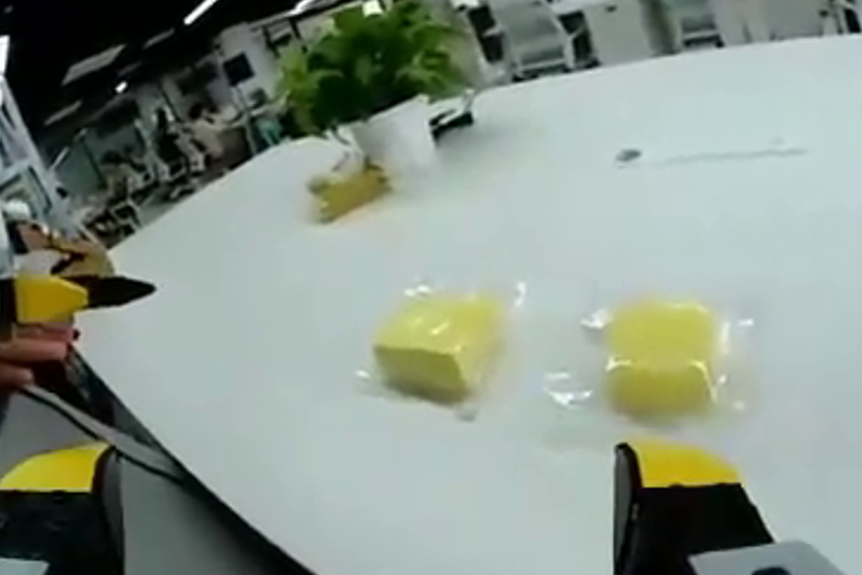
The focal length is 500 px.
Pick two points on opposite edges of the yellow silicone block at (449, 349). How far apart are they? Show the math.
True size ≈ 9.8 cm
Edge pixels: (375, 349), (498, 349)
Size in pixels = 498 - 375 = 123 px
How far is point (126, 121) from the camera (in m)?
5.17
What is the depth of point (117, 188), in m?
5.17
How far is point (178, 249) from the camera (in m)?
1.20
